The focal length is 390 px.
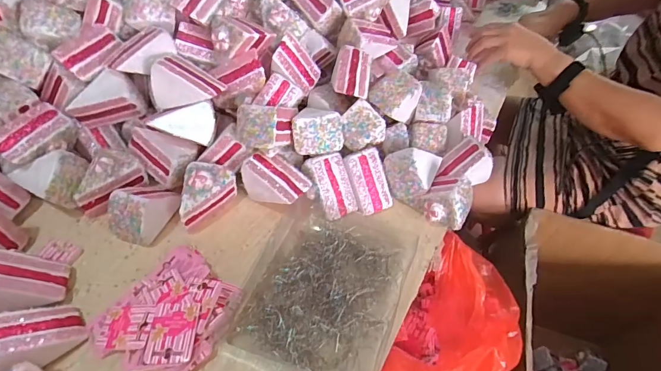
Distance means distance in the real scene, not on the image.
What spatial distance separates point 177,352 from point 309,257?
18.4 cm

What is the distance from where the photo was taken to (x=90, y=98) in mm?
549

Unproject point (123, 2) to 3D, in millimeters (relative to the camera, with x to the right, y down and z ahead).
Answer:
(-311, -276, 583)

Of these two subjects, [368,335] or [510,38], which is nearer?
[368,335]

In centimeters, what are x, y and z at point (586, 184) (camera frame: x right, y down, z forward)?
(64.4, -0.4, 97.3)

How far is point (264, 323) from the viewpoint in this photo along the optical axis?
0.45 meters

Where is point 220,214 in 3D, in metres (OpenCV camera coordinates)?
(-0.158, 0.042, 0.558)

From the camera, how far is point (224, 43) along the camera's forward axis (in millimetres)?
545

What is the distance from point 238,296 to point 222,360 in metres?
0.07

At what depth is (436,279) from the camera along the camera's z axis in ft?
2.19

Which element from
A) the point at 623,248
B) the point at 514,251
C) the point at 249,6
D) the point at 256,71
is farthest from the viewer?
the point at 623,248

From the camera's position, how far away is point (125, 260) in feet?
1.63

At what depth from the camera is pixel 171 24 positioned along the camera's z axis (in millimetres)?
586

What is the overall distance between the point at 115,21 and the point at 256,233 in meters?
0.39

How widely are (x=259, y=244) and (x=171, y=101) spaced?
0.766 ft

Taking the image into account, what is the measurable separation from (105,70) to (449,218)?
0.55m

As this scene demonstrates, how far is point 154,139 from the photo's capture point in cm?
54.8

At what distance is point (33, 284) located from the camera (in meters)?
0.43

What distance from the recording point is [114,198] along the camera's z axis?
0.49 m

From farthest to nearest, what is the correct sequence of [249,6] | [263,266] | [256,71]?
[249,6]
[256,71]
[263,266]

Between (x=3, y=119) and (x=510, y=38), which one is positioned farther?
(x=510, y=38)

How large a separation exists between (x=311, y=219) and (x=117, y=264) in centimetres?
25.7

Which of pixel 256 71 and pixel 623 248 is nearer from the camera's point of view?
pixel 256 71
